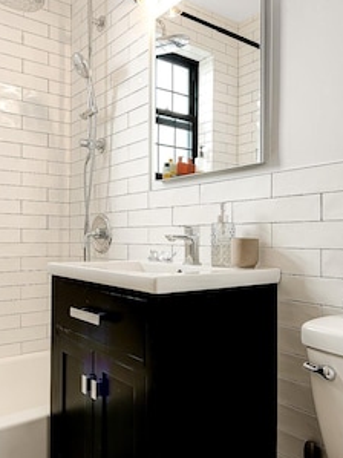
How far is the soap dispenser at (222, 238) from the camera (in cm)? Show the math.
Edge pixels: (225, 203), (220, 267)
True span ≈ 21.6 cm
Span in the image = √((225 - 220)² + (267 - 203)²) = 64 px
Focal length ≈ 420 px
Depth = focal length · true span / span in the image = 420 · 21.6 / 64 = 141.8 cm
